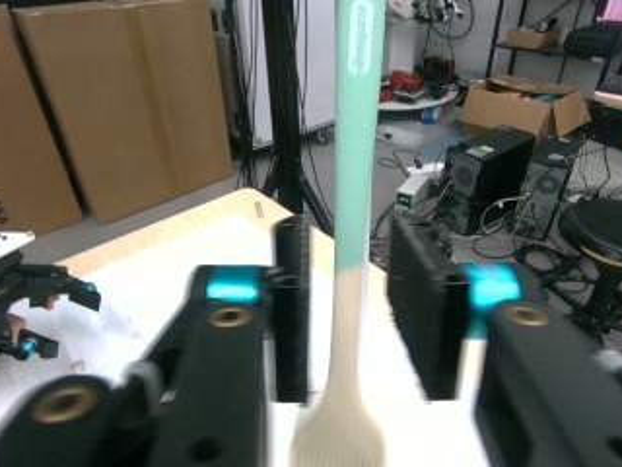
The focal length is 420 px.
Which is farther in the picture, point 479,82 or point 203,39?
point 479,82

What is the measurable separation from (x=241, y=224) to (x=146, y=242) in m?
0.174

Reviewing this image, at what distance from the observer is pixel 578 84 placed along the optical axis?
255.9 cm

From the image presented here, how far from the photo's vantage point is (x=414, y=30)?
2900 mm

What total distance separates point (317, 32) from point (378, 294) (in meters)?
1.985

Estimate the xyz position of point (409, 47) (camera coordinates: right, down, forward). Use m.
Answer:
(0.682, -1.294, 2.938)

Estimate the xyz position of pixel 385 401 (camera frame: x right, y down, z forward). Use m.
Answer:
(0.078, 0.176, 0.442)

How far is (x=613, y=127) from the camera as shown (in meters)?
2.343

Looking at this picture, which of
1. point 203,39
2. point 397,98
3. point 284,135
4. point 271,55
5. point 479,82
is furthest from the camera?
point 397,98

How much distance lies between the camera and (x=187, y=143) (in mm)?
2116

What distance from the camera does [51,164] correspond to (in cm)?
185.4

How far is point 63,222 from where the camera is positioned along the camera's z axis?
1993 millimetres

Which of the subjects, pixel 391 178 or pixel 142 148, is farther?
pixel 391 178

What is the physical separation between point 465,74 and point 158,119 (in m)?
2.244

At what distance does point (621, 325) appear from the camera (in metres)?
1.192

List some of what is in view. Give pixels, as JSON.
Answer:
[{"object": "mint-handled brush", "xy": [348, 195]}]

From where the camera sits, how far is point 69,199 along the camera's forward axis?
6.453 feet

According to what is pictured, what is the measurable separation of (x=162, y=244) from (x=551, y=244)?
1.504 m
